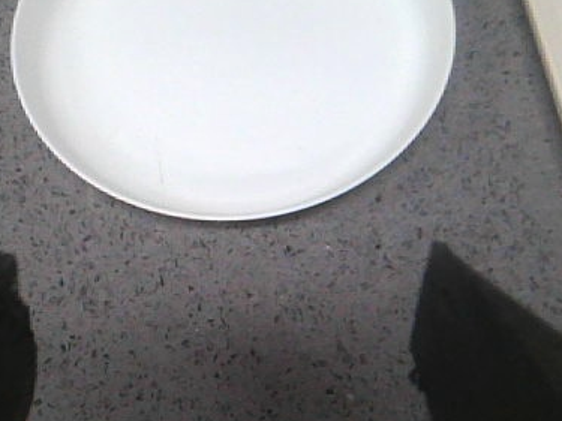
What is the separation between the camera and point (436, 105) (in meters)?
0.307

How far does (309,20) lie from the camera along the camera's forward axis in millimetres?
325

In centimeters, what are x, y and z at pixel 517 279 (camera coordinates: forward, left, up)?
(27.5, -8.4, -2.4)

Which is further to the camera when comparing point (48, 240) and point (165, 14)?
point (165, 14)

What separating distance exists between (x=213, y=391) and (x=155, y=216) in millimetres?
71

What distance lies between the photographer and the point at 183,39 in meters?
0.322

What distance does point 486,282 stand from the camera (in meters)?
0.102

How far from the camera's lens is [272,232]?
0.935 ft

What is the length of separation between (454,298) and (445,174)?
19.4cm

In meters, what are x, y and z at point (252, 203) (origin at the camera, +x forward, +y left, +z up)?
(0.284, 0.011, 0.003)

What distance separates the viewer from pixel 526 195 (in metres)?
0.288

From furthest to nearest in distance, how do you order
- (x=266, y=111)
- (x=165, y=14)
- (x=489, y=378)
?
(x=165, y=14) → (x=266, y=111) → (x=489, y=378)

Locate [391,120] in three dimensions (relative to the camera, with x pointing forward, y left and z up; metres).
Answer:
(0.297, -0.045, 0.036)

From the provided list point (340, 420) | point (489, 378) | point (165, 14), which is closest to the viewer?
point (489, 378)

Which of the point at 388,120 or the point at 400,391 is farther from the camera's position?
the point at 388,120

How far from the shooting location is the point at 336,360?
265 mm

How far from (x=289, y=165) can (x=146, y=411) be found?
4.20 inches

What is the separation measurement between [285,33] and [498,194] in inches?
4.44

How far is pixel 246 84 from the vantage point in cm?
31.1

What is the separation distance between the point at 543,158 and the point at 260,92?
0.379 ft

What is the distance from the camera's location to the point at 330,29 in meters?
0.323

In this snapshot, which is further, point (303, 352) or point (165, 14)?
point (165, 14)

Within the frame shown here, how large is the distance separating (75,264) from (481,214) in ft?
0.510
